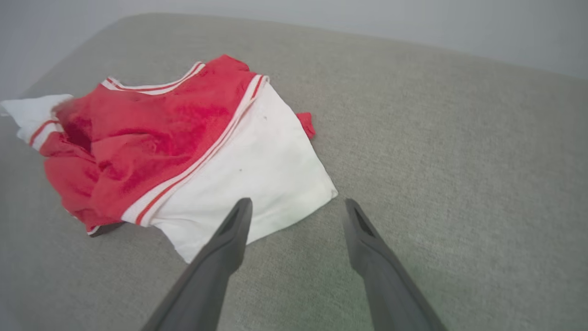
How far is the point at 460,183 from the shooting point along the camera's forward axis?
180mm

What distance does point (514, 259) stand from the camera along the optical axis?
0.150 m

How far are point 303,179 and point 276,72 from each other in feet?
0.533

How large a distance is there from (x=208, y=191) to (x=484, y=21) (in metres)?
0.519

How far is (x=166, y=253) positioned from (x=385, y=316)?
0.602ft

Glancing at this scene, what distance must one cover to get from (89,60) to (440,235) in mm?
569

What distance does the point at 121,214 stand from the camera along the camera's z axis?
15.1 cm

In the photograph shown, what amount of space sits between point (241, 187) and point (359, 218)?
10.3 cm

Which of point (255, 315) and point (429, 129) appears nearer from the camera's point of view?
point (255, 315)

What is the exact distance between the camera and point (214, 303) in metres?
0.070

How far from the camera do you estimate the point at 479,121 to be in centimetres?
20.9

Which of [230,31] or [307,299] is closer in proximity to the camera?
[307,299]

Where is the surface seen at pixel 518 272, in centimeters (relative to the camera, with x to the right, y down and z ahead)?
(15.3, 7.3, 14.6)

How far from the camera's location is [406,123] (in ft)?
0.705

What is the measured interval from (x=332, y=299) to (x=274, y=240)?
0.059 meters

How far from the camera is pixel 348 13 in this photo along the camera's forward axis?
45.8 cm

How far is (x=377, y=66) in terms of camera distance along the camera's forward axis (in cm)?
26.5

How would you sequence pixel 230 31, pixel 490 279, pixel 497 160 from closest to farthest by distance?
pixel 490 279
pixel 497 160
pixel 230 31

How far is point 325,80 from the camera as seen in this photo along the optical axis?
0.259 m

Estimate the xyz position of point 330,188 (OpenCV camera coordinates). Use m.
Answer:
(0.030, 0.019, 0.182)

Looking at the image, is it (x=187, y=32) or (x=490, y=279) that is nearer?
(x=490, y=279)

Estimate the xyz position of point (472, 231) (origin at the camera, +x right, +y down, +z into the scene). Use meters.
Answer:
(0.131, 0.048, 0.162)

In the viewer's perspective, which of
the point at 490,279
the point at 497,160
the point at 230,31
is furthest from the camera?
the point at 230,31
